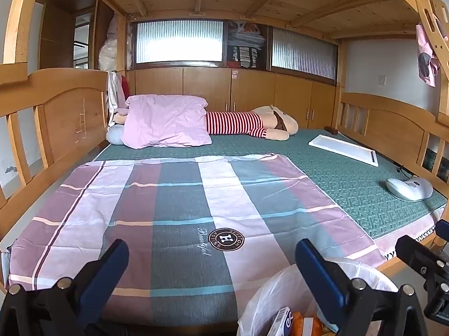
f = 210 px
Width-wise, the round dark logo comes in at 8 cm.
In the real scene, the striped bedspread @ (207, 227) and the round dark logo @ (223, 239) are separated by 6 cm, point to point.
